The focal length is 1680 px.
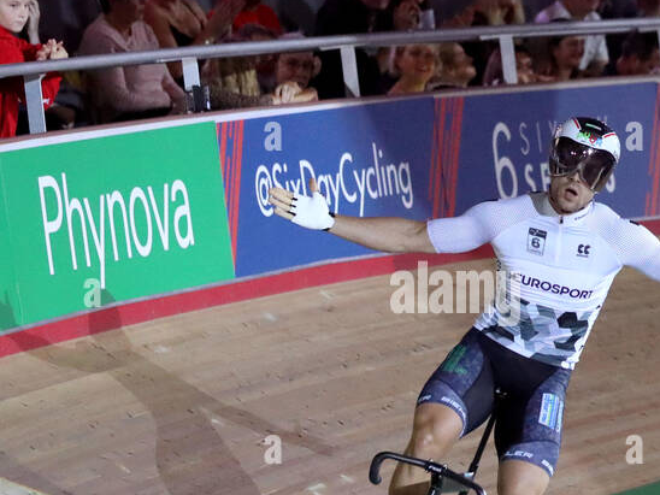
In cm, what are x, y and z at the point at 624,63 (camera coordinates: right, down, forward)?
(178, -111, 1015)

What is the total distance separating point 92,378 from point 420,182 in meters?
2.50

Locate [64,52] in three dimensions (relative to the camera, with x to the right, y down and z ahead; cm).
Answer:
(-122, -90, 797)

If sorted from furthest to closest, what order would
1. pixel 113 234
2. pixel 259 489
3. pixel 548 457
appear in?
1. pixel 113 234
2. pixel 259 489
3. pixel 548 457

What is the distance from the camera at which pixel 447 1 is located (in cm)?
1083

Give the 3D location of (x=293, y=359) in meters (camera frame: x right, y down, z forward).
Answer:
(-0.16, 0.50, 7.55)

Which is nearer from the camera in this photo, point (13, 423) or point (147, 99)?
point (13, 423)

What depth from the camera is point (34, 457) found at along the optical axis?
20.7 ft

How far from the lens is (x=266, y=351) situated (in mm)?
7610

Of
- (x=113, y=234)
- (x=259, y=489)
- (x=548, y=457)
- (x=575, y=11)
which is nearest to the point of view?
(x=548, y=457)

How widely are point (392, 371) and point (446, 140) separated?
1989 mm

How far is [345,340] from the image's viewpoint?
25.7ft

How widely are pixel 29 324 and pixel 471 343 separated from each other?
2757 mm

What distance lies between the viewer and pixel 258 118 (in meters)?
8.35

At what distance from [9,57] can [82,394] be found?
60.5 inches

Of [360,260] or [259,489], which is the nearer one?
[259,489]

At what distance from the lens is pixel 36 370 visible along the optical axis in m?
7.14

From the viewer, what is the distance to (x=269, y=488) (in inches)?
247

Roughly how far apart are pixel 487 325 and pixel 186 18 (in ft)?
12.6

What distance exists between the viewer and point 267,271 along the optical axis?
8.39 m

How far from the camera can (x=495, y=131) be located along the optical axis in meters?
9.28

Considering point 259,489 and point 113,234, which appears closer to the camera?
point 259,489

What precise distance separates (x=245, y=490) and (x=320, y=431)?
2.16 ft
